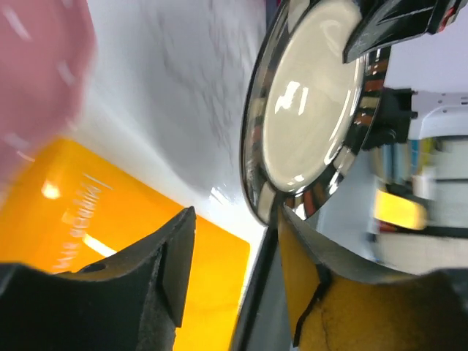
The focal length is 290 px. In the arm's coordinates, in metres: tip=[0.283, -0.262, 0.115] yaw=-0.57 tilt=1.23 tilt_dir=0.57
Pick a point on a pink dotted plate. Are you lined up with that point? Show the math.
Pink dotted plate: at (46, 34)
Spot straight below the gripper: (133, 214)
Gap right in the picture ~ -0.066 m
Gap up in the picture ~ 0.114 m
Picture right, in the arm's axes = (cos(yaw), sin(yaw)) = (cos(-0.57), sin(-0.57)) = (0.842, -0.540)
Picture up, in the arm's axes = (-sin(yaw), cos(yaw)) = (0.540, 0.842)
Move = gap right * picture right + gap up * picture up = -0.066 * (0.842, -0.540) + 0.114 * (0.540, 0.842) = (0.006, 0.132) m
Goal = tip + move = (0.283, -0.262) + (0.006, 0.132) = (0.289, -0.130) m
Length of the move = sqrt(0.006**2 + 0.132**2) = 0.132 m
Lined up (within 0.02 m)? 0.132 >= 0.02, so no
